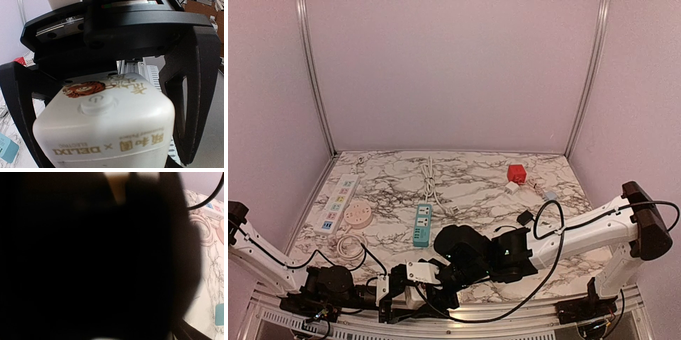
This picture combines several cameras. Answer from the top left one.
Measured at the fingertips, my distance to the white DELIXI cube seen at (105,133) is 7 cm.
